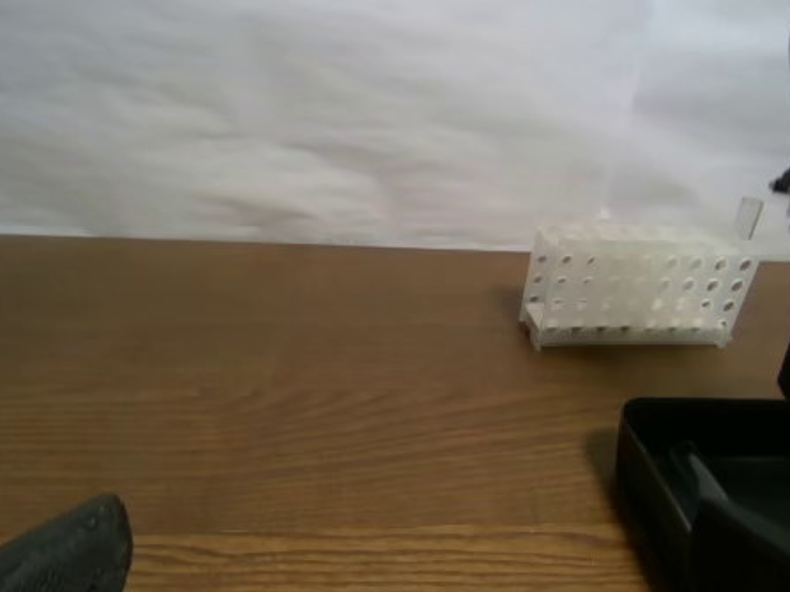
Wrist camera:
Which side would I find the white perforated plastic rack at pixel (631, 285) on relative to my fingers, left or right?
I'm going with right.

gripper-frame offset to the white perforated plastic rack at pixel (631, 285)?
Shift 0.173 m to the right, 0.106 m down and 0.361 m forward.

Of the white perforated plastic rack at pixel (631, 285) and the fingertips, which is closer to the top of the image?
The white perforated plastic rack at pixel (631, 285) is closer to the top edge than the fingertips.

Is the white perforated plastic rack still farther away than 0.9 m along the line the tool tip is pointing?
no

